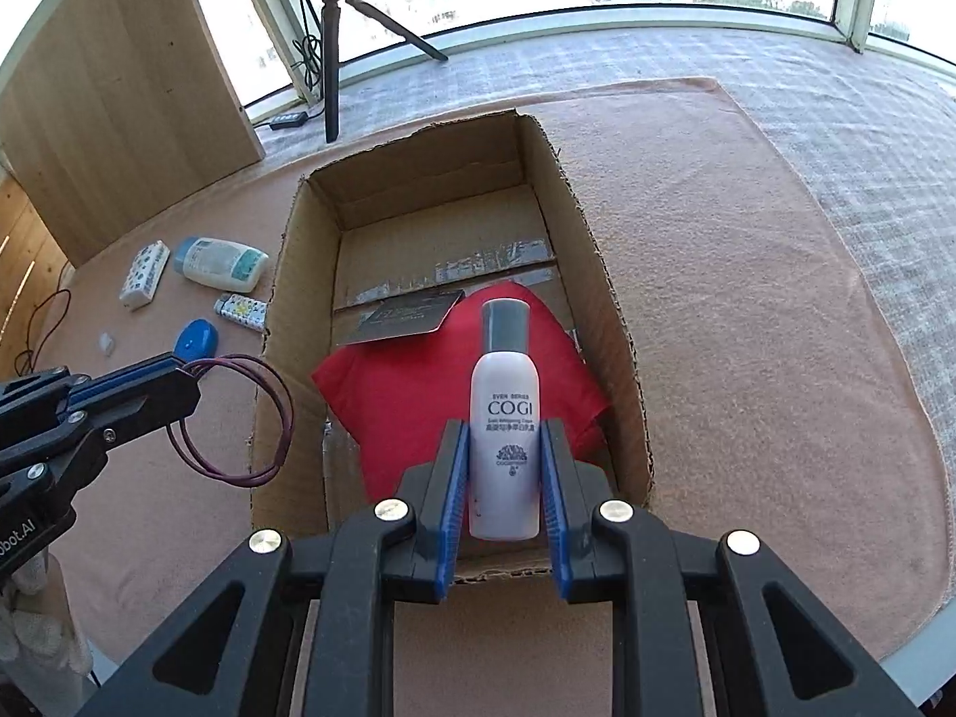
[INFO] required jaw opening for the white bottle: 2.0 centimetres
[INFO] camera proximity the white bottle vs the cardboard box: the white bottle
